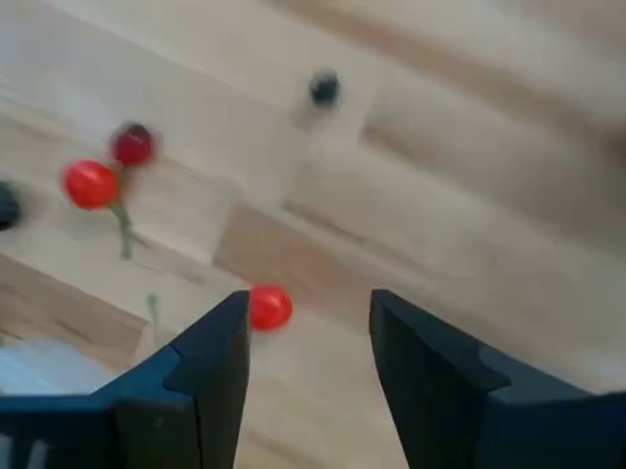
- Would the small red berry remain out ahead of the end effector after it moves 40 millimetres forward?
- yep
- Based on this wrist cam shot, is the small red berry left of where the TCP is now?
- yep
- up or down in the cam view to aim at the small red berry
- down
